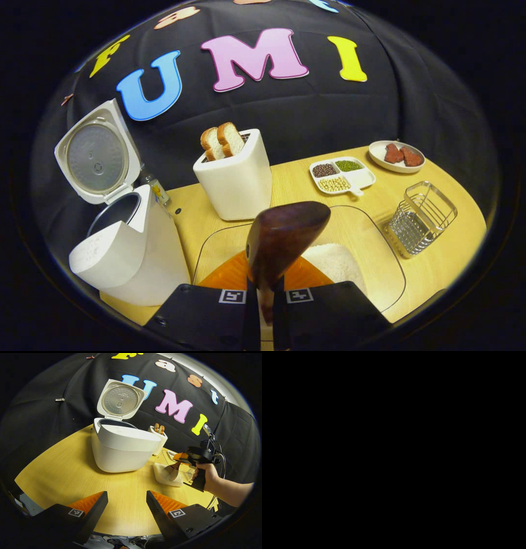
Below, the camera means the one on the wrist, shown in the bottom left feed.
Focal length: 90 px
- What's the distance to the container @ (x=170, y=475) from the camera position in inches? Format: JSON
- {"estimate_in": 15}
- Tell me the distance between the counter @ (x=67, y=472) and the container @ (x=170, y=475). Answer in inches. Format: JSON
- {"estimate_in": 17}
- What's the depth to the counter @ (x=67, y=472) in inches? Format: JSON
- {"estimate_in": 10}
- What's the depth of the surface at (x=154, y=448) in this frame in inches? Format: JSON
- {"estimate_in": 12}
- What distance is the surface at (x=121, y=452) from the camera at in inches? Format: JSON
- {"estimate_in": 10}
- Which one is farther, camera-wise: the surface at (x=155, y=484) or the surface at (x=143, y=446)? Format: JSON
- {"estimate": "surface at (x=155, y=484)"}
- Which sits further from the lens, the surface at (x=71, y=481) or the surface at (x=148, y=415)? Format: JSON
- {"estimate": "surface at (x=148, y=415)"}
- How far does the surface at (x=62, y=469) lie from the point of view of this shot in inches? Format: JSON
- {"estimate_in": 10}
